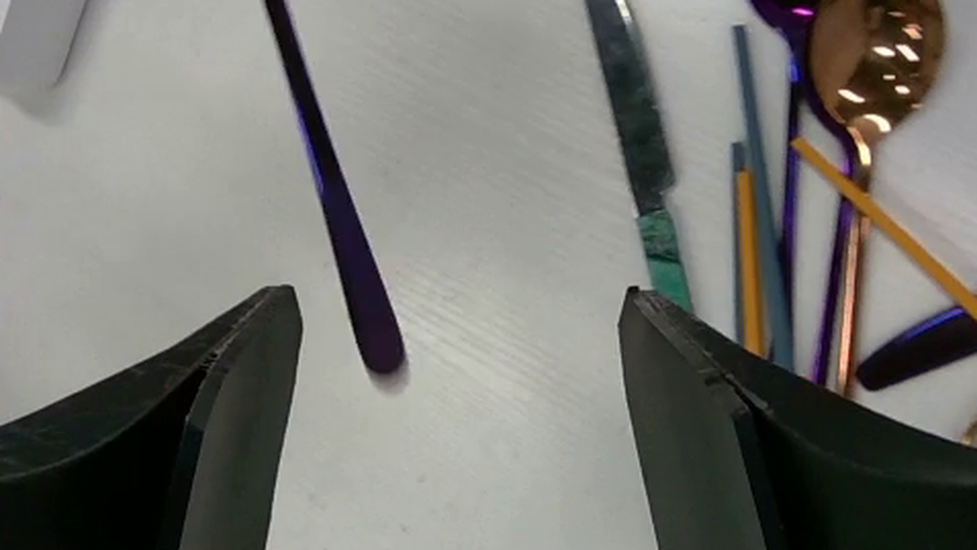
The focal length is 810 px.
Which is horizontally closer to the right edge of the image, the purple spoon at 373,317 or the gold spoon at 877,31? the gold spoon
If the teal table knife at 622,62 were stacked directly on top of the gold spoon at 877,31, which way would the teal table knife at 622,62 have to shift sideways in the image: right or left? right
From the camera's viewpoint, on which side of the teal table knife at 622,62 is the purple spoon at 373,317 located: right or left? left
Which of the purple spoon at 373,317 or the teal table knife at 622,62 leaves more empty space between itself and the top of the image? the purple spoon
